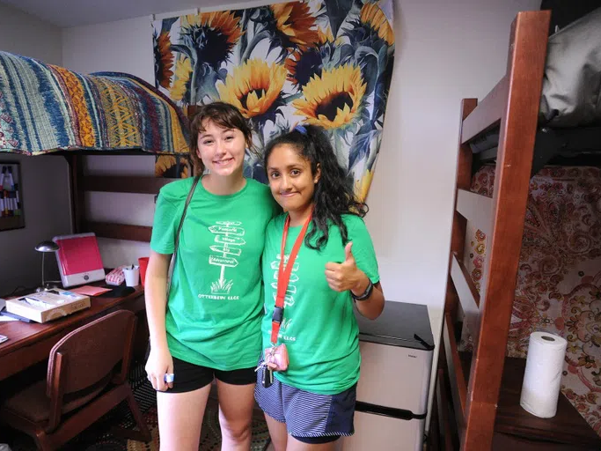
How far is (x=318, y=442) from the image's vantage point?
3.33 feet

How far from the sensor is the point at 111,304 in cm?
184

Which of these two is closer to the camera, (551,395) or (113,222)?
(551,395)

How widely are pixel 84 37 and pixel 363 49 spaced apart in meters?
1.94

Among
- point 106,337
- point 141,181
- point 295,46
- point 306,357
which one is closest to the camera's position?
point 306,357

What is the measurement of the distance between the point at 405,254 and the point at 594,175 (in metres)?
0.86

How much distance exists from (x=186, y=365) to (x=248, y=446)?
39 cm

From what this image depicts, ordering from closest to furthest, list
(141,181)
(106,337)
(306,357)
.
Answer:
(306,357) < (106,337) < (141,181)

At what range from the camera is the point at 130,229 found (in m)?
2.34

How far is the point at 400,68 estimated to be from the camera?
178 cm

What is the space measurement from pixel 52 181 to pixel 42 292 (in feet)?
3.15

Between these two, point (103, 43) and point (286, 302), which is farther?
point (103, 43)

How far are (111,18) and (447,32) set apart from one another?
205 cm

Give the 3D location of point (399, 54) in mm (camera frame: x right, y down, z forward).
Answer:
(500, -872, 1769)

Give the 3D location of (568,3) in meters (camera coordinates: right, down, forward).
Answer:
(1.08, -0.89, 1.42)

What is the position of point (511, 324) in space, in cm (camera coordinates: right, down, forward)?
(97, 46, 161)

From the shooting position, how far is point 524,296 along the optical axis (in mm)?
1584

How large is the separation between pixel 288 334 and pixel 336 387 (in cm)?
20

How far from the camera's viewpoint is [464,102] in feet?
5.13

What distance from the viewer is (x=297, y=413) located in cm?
102

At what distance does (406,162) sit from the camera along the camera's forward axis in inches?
72.2

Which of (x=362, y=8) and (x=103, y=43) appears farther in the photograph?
(x=103, y=43)

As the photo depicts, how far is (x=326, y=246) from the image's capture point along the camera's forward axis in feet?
3.32
